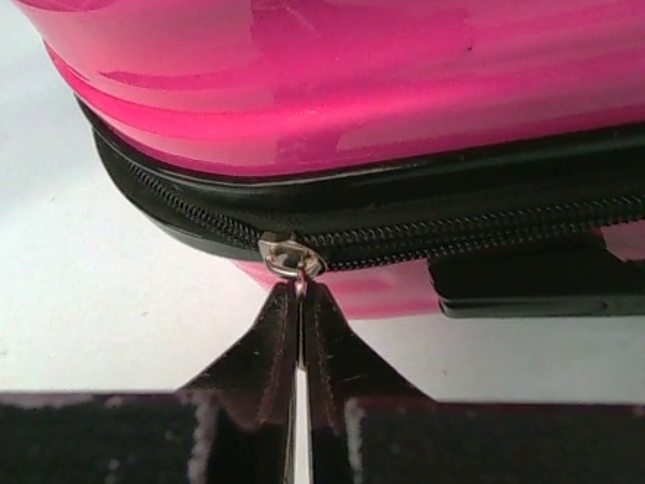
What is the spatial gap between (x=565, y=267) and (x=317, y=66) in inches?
3.66

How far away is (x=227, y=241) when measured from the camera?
0.443 ft

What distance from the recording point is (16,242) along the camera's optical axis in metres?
0.314

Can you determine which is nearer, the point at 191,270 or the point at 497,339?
the point at 497,339

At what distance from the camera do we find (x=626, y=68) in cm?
9.5

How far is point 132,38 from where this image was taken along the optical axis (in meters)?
0.093

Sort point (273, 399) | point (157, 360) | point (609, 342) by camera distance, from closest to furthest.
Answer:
point (273, 399)
point (609, 342)
point (157, 360)

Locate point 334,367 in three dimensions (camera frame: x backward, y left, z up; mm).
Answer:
(-91, -2, -20)

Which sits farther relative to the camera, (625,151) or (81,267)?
(81,267)

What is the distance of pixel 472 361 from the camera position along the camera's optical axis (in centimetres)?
22.3

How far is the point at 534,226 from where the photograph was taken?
0.119m

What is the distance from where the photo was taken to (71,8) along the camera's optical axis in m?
0.087

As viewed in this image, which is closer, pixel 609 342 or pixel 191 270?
pixel 609 342

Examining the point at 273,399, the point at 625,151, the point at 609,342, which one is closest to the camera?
the point at 273,399

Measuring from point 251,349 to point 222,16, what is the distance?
55 mm

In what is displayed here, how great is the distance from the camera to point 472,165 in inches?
4.41

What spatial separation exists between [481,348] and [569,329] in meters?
0.033

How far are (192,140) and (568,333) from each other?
16.7 centimetres

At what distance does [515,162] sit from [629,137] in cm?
2.0

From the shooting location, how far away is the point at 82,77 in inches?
4.21

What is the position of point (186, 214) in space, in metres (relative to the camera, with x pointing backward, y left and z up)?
(-0.132, 0.032, 0.006)

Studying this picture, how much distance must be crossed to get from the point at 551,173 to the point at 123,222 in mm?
241

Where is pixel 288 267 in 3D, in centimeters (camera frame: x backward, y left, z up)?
(-13.4, 0.8, -0.6)
